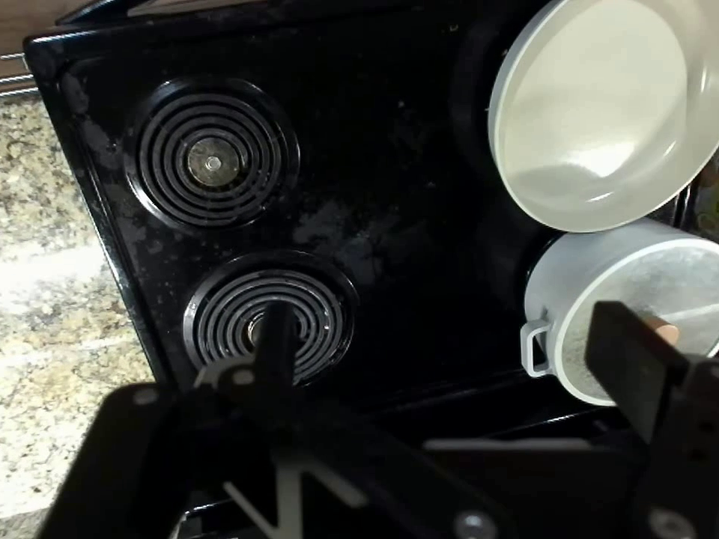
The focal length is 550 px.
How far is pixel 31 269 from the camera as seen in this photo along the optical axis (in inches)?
26.06

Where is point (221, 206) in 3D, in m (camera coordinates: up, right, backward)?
(0.073, -0.159, -0.626)

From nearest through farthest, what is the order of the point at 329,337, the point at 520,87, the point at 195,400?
the point at 195,400 → the point at 520,87 → the point at 329,337

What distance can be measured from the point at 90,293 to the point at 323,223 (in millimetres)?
314

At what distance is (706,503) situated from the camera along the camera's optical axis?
0.075m

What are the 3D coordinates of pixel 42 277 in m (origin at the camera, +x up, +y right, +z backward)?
(-0.010, -0.393, -0.669)

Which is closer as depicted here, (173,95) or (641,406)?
(641,406)

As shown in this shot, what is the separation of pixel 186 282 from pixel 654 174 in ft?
1.938

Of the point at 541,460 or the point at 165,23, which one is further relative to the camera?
the point at 165,23

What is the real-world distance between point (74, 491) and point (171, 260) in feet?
1.946

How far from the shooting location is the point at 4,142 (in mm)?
590

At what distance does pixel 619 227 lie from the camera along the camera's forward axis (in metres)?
0.695

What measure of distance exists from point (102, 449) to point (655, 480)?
0.281 feet

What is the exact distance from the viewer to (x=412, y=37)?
589mm

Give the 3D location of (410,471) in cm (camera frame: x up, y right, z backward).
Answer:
(-3.0, 0.7, -8.2)

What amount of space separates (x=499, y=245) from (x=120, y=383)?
1.831 ft

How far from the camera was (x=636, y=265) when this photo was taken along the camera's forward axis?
0.674 meters

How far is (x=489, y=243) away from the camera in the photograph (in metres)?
0.733

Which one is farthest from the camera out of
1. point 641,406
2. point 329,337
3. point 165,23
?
point 329,337

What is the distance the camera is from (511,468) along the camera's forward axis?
9.2 cm

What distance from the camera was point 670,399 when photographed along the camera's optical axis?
11.6 centimetres

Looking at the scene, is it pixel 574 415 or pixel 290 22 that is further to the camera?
pixel 574 415

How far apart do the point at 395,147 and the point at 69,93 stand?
1.142 feet
